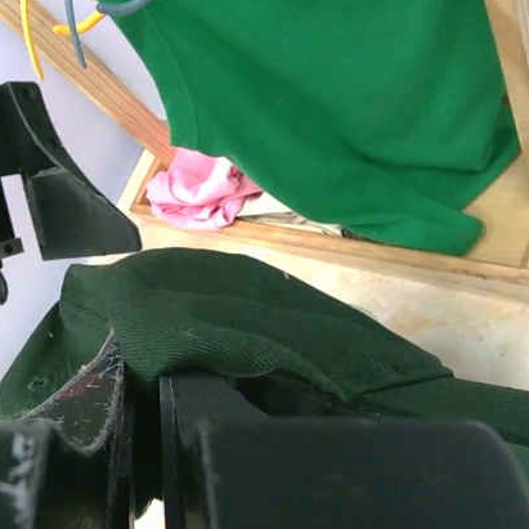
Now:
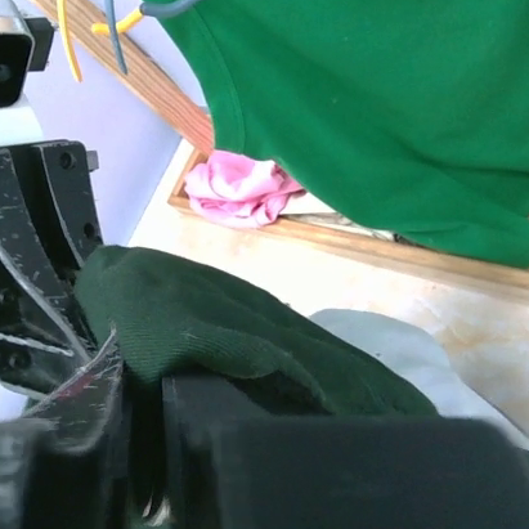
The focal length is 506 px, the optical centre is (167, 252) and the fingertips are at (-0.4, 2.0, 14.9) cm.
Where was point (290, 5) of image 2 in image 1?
[235, 10]
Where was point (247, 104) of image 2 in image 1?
[199, 102]
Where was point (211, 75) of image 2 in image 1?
[165, 74]
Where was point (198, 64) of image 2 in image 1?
[153, 64]
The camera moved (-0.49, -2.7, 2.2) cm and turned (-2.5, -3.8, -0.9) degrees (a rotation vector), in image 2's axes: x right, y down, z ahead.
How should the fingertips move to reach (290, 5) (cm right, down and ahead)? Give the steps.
Match in image 1: (235, 10)
Lens distortion: small
Without the rotation = (235, 10) rotated by (2.5, 3.8, 0.9) degrees = (276, -19)
Disparity in y = -19 - 5 = -24 px
Pixels from centre = -19 - 252 = -271 px
Depth = (focal length * move down - pixels from centre * move ahead) / disparity = (506 * (-2.7) - (-271) * 2.2) / (-24) = (-1366.2 - (-596.2)) / (-24) = -770 / (-24) = 32.1 cm
Right of the camera: about 7.9 cm
Down from the camera: about -15.9 cm
Offset = (right, down, depth) - fingertips = (7.9, -15.9, 32.1) - (-0.4, 2.0, 14.9) = (8.3, -17.9, 17.2) cm
Between the fingers? no
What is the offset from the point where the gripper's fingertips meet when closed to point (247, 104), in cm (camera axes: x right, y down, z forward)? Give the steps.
Match in image 1: (199, 102)
Lens distortion: small
Without the rotation = (199, 102) rotated by (2.5, 3.8, 0.9) degrees = (236, 77)
Disparity in y = 77 - 104 = -27 px
Pixels from centre = 77 - 252 = -175 px
Depth = (focal length * move down - pixels from centre * move ahead) / disparity = (506 * (-2.7) - (-175) * 2.2) / (-27) = (-1366.2 - (-385)) / (-27) = -981.2 / (-27) = 36.3 cm
Right of the camera = (x - centre x) * depth / focal length = (247 - 167) * 36.3 / 506 = 5.7 cm
Down from the camera = (y - centre y) * depth / focal length = (104 - 252) * 36.3 / 506 = -10.6 cm
Offset = (right, down, depth) - fingertips = (5.7, -10.6, 36.3) - (-0.4, 2.0, 14.9) = (6.1, -12.6, 21.4) cm
Between the fingers? no
